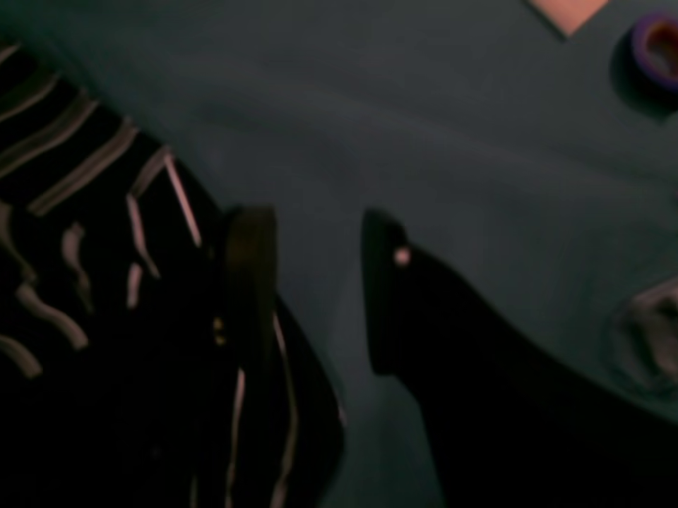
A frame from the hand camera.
sensor-to-purple tape roll at pixel (667, 53) distance: 24.1 cm
the surface at (592, 367) depth (from camera): 21.5 cm
the surface at (97, 77) distance from viewpoint: 20.6 cm
range the surface at (670, 161) to the purple tape roll at pixel (667, 53): 6.6 cm
the surface at (670, 161) distance to camera: 23.7 cm
the surface at (259, 124) to the surface at (341, 99) dist: 4.9 cm
which nearer the surface at (375, 450) or the surface at (566, 116): the surface at (375, 450)
